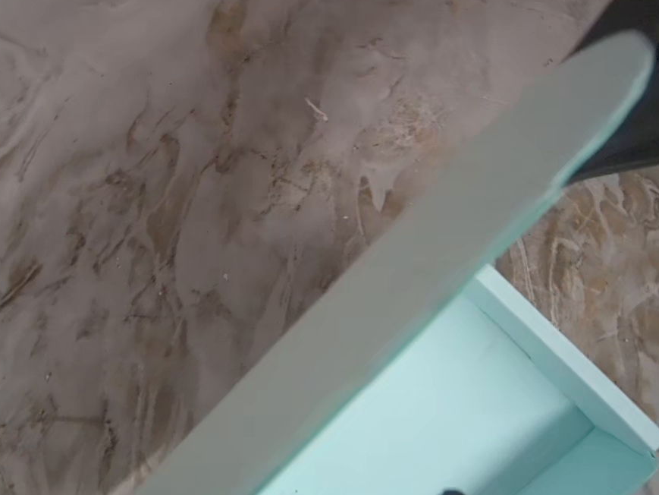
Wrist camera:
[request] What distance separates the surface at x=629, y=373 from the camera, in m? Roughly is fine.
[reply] 0.33 metres, roughly.
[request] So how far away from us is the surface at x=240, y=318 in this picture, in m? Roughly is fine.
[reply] It's roughly 0.27 metres from the lens.
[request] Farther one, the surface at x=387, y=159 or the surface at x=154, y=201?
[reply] I think the surface at x=387, y=159.
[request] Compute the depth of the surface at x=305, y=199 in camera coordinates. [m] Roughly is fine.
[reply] About 0.30 metres.
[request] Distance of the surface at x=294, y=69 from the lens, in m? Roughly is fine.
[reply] About 0.31 metres from the camera.
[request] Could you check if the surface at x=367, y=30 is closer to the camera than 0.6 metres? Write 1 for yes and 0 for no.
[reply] 1
